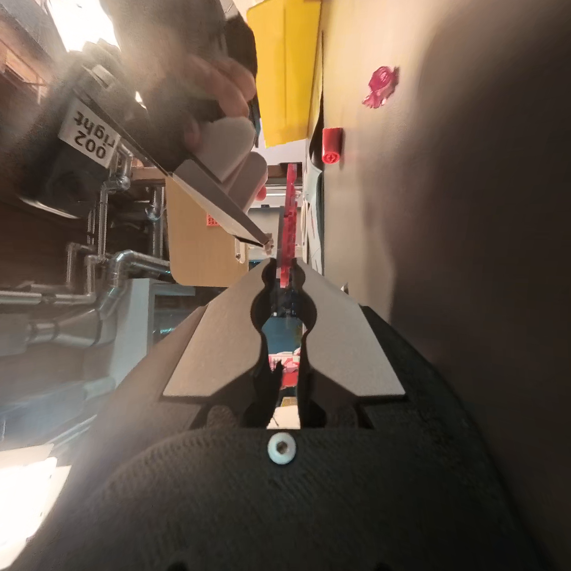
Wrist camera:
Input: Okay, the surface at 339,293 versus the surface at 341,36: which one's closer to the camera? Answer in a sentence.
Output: From the camera's viewpoint, the closer of the surface at 339,293 and the surface at 341,36 is the surface at 339,293.
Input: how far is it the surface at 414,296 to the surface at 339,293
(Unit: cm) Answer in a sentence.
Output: Measured point to point, the surface at 414,296 and the surface at 339,293 are 2.9 centimeters apart.
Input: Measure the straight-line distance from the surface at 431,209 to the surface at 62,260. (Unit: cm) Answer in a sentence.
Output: The distance separating the surface at 431,209 and the surface at 62,260 is roughly 353.9 centimeters.
